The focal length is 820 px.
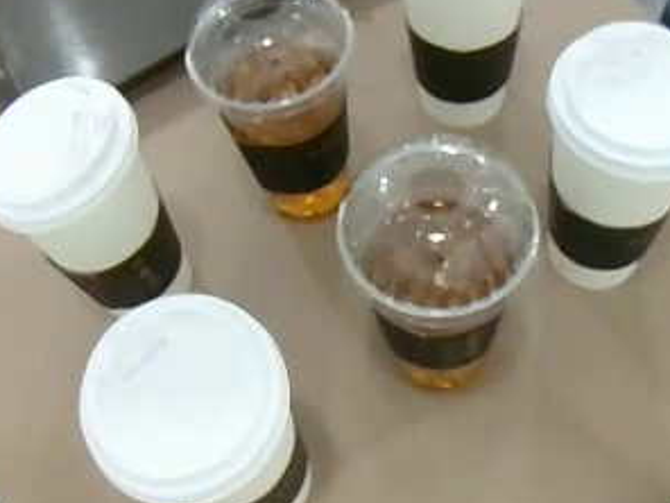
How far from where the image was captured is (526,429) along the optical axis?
18.25 inches

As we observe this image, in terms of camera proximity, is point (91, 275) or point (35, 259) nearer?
point (91, 275)

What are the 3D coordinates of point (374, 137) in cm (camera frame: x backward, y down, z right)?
(-57.4, -8.1, 2.7)

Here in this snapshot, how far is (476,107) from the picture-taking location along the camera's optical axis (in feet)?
1.802

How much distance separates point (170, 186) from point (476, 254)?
29.7 centimetres

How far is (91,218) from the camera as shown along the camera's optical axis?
1.318 ft

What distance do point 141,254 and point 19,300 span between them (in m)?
0.154

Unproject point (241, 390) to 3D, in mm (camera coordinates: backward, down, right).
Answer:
(-322, 55, -38)

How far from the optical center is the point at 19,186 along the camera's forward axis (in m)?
0.388

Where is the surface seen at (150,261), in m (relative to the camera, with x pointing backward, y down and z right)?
(-0.466, 0.005, -0.107)

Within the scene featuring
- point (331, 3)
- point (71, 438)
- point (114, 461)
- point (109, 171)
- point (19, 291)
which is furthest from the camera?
point (19, 291)

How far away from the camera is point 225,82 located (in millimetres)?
414

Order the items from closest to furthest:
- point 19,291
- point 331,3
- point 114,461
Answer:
point 114,461
point 331,3
point 19,291

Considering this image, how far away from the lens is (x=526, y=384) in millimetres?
476

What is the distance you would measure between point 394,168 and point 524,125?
0.781ft

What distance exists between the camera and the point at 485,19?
0.463 m

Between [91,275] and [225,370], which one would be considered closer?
[225,370]

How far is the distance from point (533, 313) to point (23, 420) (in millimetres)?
337

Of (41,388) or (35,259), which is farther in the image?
(35,259)

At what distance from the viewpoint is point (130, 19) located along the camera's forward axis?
0.665 meters

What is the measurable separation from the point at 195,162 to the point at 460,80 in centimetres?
19.7

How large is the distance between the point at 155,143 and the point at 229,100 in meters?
0.199

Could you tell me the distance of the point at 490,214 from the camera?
13.72 inches
